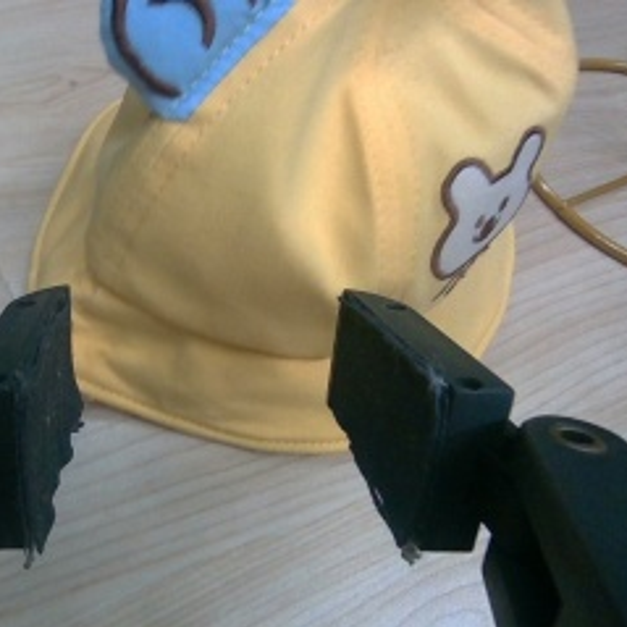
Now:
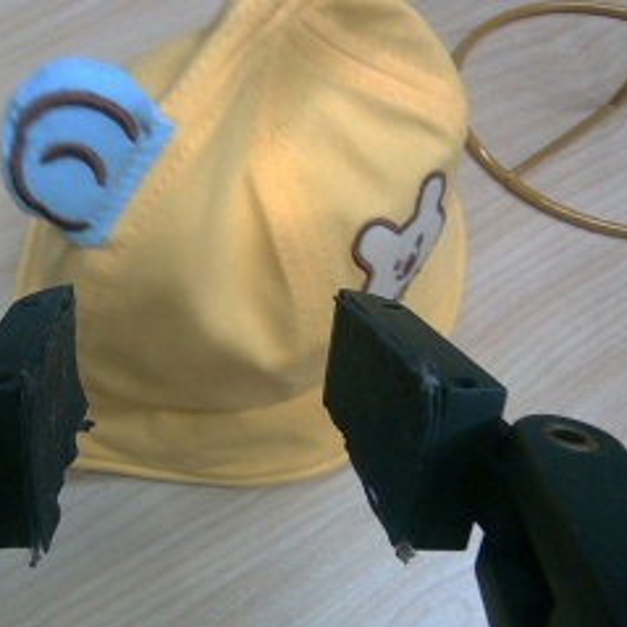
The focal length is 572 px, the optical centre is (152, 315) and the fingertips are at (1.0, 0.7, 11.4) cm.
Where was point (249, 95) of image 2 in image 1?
[366, 3]
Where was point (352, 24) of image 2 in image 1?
out of view
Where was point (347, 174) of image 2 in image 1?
[449, 110]
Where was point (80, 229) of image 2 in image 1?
[169, 95]
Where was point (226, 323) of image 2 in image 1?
[301, 235]
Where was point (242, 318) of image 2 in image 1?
[317, 235]
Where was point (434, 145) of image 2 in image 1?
[540, 100]
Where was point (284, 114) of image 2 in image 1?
[392, 39]
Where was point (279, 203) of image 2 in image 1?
[377, 119]
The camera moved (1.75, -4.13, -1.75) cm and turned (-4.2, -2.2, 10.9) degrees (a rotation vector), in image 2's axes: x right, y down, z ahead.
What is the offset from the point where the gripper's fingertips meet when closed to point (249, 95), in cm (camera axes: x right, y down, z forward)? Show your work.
In image 1: (366, 3)
Lens distortion: small
Without the rotation = (366, 3) rotated by (4.2, 2.2, -10.9) degrees = (331, -98)
Disparity in y = -98 − 95 = -193 px
Pixels from centre = -98 − 315 = -413 px
Depth = (focal length × move down − pixels from centre × move ahead) ÷ disparity = (572 × (-4.13) − (-413) × (-1.75)) ÷ (-193) = (-2362.36 − 722.75) ÷ (-193) = -3085.11 ÷ (-193) = 16.0 cm
Right of the camera = (x − centre x) × depth ÷ focal length = (249 − 152) × 16.0 ÷ 572 = 2.7 cm
Down from the camera = (y − centre y) × depth ÷ focal length = (95 − 315) × 16.0 ÷ 572 = -6.2 cm
Offset = (right, down, depth) − fingertips = (2.7, -6.2, 16.0) − (1.0, 0.7, 11.4) = (1.7, -6.9, 4.6) cm
Between the fingers? no
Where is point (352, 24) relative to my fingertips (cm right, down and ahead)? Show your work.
In image 1: out of view, so can't triangulate
Depth ≈ 16.5 cm
Right of the camera = (x − centre x) × depth ÷ focal length = (352 − 152) × 16.5 ÷ 572 = 5.8 cm
Down from the camera = (y − centre y) × depth ÷ focal length = (24 − 315) × 16.5 ÷ 572 = -8.4 cm
Offset = (right, down, depth) − fingertips = (5.8, -8.4, 16.5) − (1.0, 0.7, 11.4) = (4.8, -9.1, 5.1) cm
Between the fingers? no
